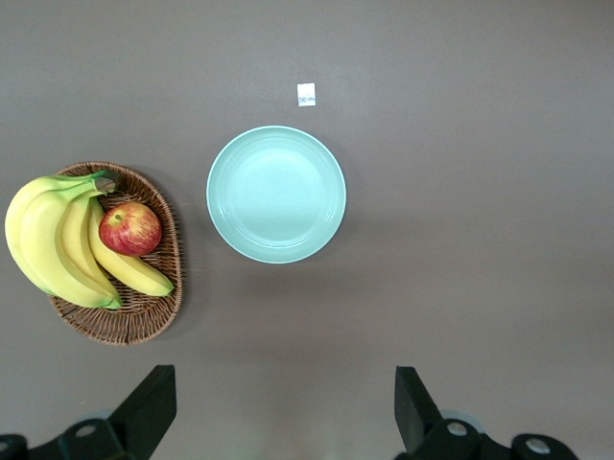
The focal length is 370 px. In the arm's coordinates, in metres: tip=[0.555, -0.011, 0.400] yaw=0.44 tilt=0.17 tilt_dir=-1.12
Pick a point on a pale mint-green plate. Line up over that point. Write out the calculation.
Pale mint-green plate: pixel (275, 184)
Going straight down, the gripper lands at: (302, 206)
Gap right in the picture ≈ -0.037 m
Gap up in the picture ≈ 0.033 m
Picture right, in the arm's axes = (cos(yaw), sin(yaw)) = (cos(0.44), sin(0.44)) = (0.905, 0.426)
Picture up, in the arm's axes = (-sin(yaw), cos(yaw)) = (-0.426, 0.905)
Move = gap right * picture right + gap up * picture up = -0.037 * (0.905, 0.426) + 0.033 * (-0.426, 0.905) = (-0.048, 0.014) m
Goal = tip + move = (0.555, -0.011) + (-0.048, 0.014) = (0.507, 0.003) m
Length of the move = sqrt((-0.048)^2 + 0.014^2) = 0.050 m
Lined up to begin with (within 0.02 m)? 0.050 >= 0.02, so no
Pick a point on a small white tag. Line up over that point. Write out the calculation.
Small white tag: pixel (305, 90)
Going straight down, the gripper lands at: (302, 206)
Gap right in the picture ≈ 0.008 m
Gap up in the picture ≈ 0.162 m
Picture right, in the arm's axes = (cos(yaw), sin(yaw)) = (cos(0.44), sin(0.44)) = (0.905, 0.426)
Picture up, in the arm's axes = (-sin(yaw), cos(yaw)) = (-0.426, 0.905)
Move = gap right * picture right + gap up * picture up = 0.008 * (0.905, 0.426) + 0.162 * (-0.426, 0.905) = (-0.062, 0.150) m
Goal = tip + move = (0.555, -0.011) + (-0.062, 0.150) = (0.493, 0.139) m
Length of the move = sqrt((-0.062)^2 + 0.150^2) = 0.162 m
Lined up to begin with (within 0.02 m)? 0.162 >= 0.02, so no
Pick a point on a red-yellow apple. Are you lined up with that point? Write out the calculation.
Red-yellow apple: pixel (130, 227)
Going straight down, the gripper lands at: (302, 206)
Gap right in the picture ≈ -0.222 m
Gap up in the picture ≈ -0.012 m
Picture right, in the arm's axes = (cos(yaw), sin(yaw)) = (cos(0.44), sin(0.44)) = (0.905, 0.426)
Picture up, in the arm's axes = (-sin(yaw), cos(yaw)) = (-0.426, 0.905)
Move = gap right * picture right + gap up * picture up = -0.222 * (0.905, 0.426) + (-0.012) * (-0.426, 0.905) = (-0.196, -0.105) m
Goal = tip + move = (0.555, -0.011) + (-0.196, -0.105) = (0.359, -0.116) m
Length of the move = sqrt((-0.196)^2 + (-0.105)^2) = 0.222 m
Lined up (within 0.02 m)? 0.222 >= 0.02, so no
